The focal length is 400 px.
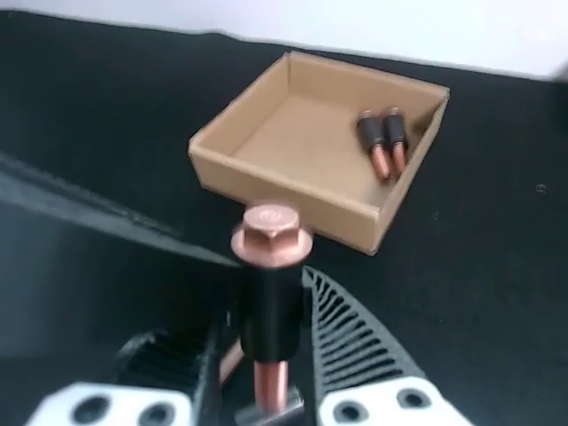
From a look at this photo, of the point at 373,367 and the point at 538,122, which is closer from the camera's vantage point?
the point at 373,367

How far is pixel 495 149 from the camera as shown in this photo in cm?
35.0

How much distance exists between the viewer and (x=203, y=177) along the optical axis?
323 mm

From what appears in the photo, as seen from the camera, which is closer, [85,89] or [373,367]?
[373,367]

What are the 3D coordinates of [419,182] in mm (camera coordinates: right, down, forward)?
(114, -20, 330)

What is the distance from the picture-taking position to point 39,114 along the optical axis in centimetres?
45.0

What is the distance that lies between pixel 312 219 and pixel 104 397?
0.226 metres

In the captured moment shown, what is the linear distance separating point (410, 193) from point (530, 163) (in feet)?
0.346

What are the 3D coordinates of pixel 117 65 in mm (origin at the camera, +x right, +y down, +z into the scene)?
(-205, -178, 510)

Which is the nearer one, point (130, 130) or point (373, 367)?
point (373, 367)

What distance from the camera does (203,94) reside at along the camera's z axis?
446mm

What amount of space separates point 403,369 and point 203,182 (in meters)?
0.267

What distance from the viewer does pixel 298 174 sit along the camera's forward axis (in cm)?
34.9

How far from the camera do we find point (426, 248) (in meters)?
0.286

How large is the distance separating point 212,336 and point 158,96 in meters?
0.404

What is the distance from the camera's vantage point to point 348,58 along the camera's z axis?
0.463 m

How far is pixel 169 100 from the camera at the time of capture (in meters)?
0.444
